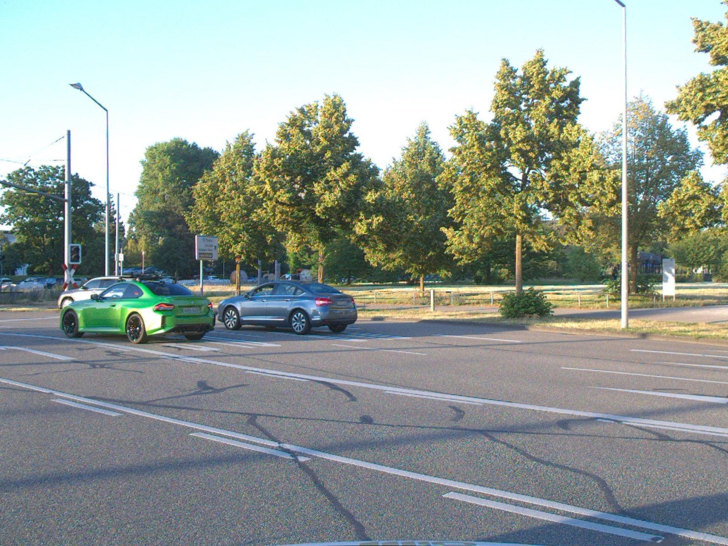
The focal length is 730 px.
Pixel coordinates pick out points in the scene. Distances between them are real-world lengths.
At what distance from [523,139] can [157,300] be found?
13740mm

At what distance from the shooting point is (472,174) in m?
26.6

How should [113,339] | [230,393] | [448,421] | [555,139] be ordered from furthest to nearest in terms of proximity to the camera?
[555,139] > [113,339] > [230,393] > [448,421]

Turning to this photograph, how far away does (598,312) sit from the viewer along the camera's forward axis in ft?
96.2

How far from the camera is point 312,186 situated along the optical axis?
3263cm

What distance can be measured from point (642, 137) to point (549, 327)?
12696mm

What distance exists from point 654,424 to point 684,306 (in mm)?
25252

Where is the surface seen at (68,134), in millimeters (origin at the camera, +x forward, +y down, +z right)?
(37361, -6660, -14928)

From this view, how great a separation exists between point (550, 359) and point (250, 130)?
3464cm

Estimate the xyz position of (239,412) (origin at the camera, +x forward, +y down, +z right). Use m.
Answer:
(8.52, 1.53, -1.44)

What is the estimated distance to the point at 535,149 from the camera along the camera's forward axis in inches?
1000

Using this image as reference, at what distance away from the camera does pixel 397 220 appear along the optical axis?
33129 millimetres

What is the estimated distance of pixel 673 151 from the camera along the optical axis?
32280 millimetres

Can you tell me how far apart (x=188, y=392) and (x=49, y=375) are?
2.95 meters

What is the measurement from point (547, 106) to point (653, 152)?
8178 mm

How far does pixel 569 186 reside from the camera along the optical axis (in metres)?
26.6

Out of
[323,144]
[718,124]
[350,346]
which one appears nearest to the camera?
[350,346]

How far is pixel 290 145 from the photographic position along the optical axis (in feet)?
106

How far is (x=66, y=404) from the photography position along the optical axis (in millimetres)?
8864

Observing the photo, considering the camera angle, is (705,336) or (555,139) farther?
(555,139)

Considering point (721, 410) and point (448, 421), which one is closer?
point (448, 421)

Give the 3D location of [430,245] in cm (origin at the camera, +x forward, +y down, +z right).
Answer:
(3813, -136, 343)

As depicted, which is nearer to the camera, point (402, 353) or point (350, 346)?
point (402, 353)
